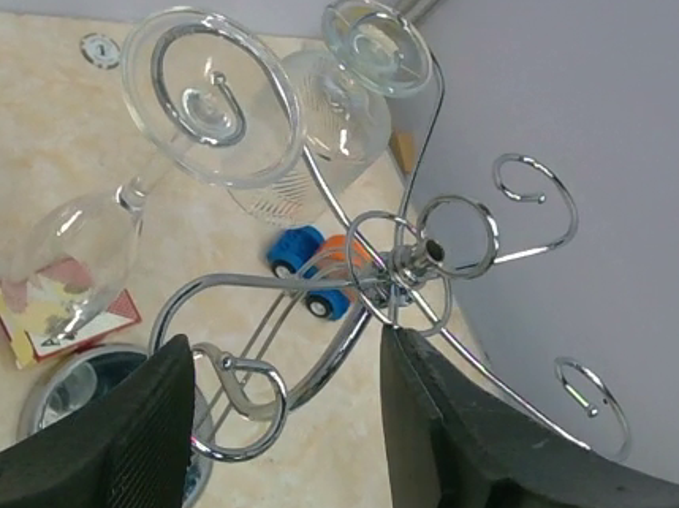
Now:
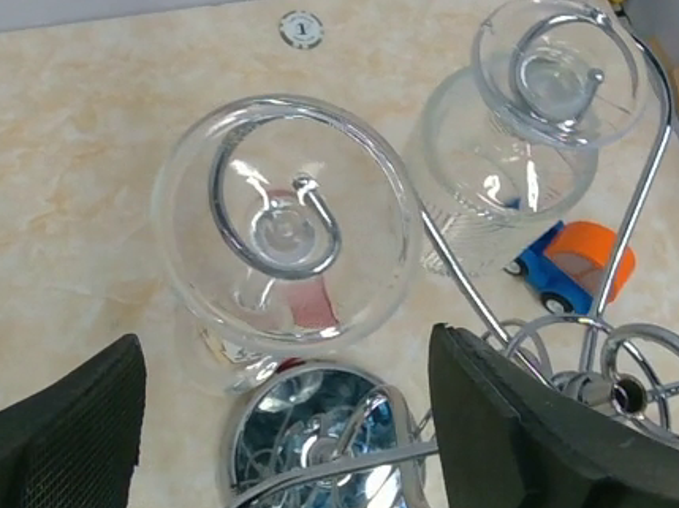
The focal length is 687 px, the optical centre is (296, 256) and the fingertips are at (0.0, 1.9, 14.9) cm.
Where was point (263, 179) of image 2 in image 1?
[189, 72]
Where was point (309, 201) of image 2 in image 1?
[224, 92]
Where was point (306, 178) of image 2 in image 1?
[220, 75]
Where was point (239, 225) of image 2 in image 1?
[175, 98]
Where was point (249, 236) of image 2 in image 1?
[183, 107]
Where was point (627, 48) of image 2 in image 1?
[419, 43]
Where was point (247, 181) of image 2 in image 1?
[179, 70]
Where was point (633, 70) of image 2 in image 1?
[423, 54]
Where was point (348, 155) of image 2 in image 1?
[248, 68]
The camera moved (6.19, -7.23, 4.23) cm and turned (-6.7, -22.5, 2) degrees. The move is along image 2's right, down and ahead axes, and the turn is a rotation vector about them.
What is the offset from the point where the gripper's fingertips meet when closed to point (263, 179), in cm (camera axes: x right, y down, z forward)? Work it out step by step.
In image 1: (189, 72)
Lens distortion: small
Without the rotation = (189, 72) rotated by (6.7, 22.5, -2) degrees = (456, -23)
Parallax in y = -23 - 179 = -202 px
Pixels from centre = -23 - 256 = -279 px
Depth = (focal length * move down - pixels from centre * move ahead) / parallax = (687 * (-7.23) - (-279) * 4.23) / (-202) = (-4967.01 - (-1180.17)) / (-202) = -3786.84 / (-202) = 18.7 cm
Right of the camera = (x - centre x) * depth / focal length = (263 - 296) * 18.7 / 687 = -0.9 cm
Down from the camera = (y - centre y) * depth / focal length = (179 - 256) * 18.7 / 687 = -2.1 cm
From the fingertips = (right, down, depth) - fingertips = (-0.9, -2.1, 18.7) - (0.0, 1.9, 14.9) = (-0.9, -4.0, 3.8) cm
Would the fingertips close on that exact spot? no
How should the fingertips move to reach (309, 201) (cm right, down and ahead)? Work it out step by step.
In image 1: (224, 92)
Lens distortion: small
Without the rotation = (224, 92) rotated by (6.7, 22.5, -2) degrees = (495, -7)
Parallax in y = -7 - 201 = -208 px
Pixels from centre = -7 - 256 = -263 px
Depth = (focal length * move down - pixels from centre * move ahead) / parallax = (687 * (-7.23) - (-263) * 4.23) / (-208) = (-4967.01 - (-1112.49)) / (-208) = -3854.52 / (-208) = 18.5 cm
Right of the camera = (x - centre x) * depth / focal length = (309 - 296) * 18.5 / 687 = 0.4 cm
Down from the camera = (y - centre y) * depth / focal length = (201 - 256) * 18.5 / 687 = -1.5 cm
From the fingertips = (right, down, depth) - fingertips = (0.4, -1.5, 18.5) - (0.0, 1.9, 14.9) = (0.4, -3.4, 3.6) cm
Would the fingertips close on that exact spot? no
